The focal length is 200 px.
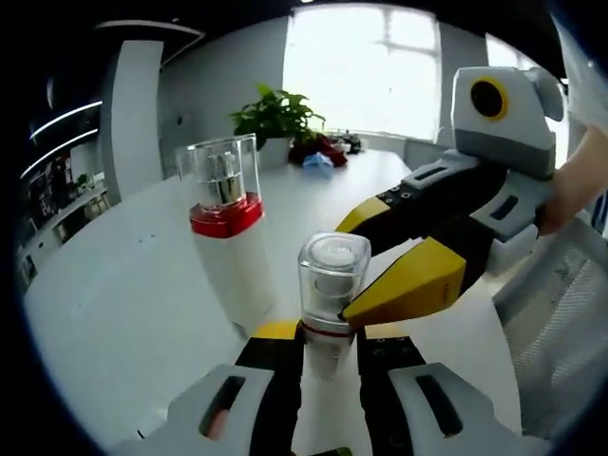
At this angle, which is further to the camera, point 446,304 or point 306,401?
point 306,401

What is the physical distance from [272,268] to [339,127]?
6.672 ft

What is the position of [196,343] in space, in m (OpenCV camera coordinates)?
(-0.124, 0.106, 0.144)

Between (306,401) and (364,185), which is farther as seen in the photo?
(364,185)

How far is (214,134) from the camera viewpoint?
202.2 centimetres

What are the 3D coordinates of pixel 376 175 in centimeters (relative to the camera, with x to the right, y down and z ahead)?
(19.7, -22.1, 71.7)

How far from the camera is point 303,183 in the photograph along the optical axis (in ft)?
1.91

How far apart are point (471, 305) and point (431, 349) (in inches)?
3.63

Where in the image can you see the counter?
[114, 313]

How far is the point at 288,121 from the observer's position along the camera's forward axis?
2.190 feet

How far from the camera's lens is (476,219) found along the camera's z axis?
66 mm

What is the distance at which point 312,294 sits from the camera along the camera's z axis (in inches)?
3.09

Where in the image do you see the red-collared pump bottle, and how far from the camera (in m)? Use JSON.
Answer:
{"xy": [229, 256], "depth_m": 0.096}

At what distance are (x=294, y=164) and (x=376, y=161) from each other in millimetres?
467

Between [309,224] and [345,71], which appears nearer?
[309,224]

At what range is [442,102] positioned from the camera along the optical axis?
1.45m

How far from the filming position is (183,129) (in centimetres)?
200.3

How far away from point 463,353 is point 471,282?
0.480 ft

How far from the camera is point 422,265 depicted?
0.07 metres
